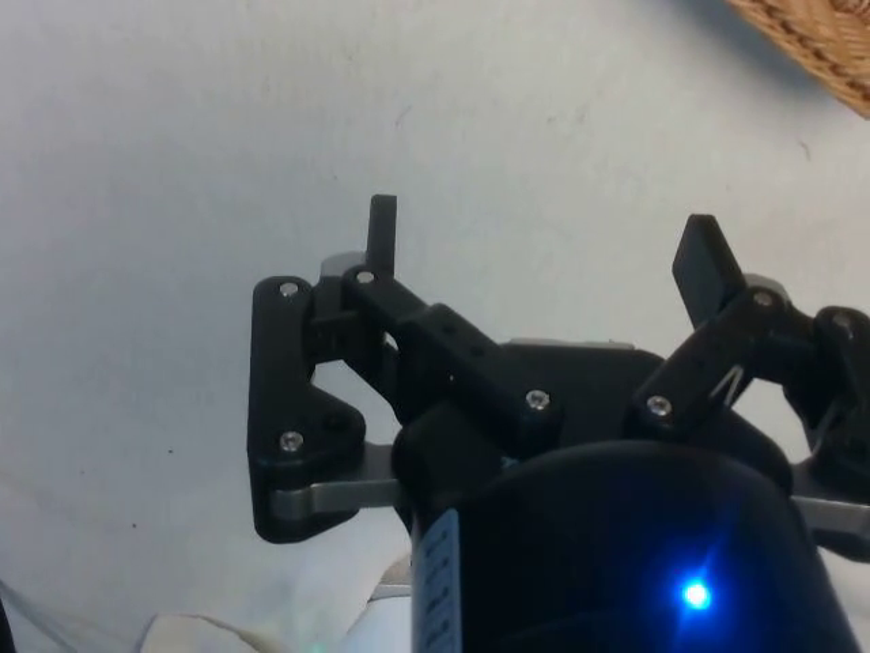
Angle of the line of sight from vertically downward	33 degrees
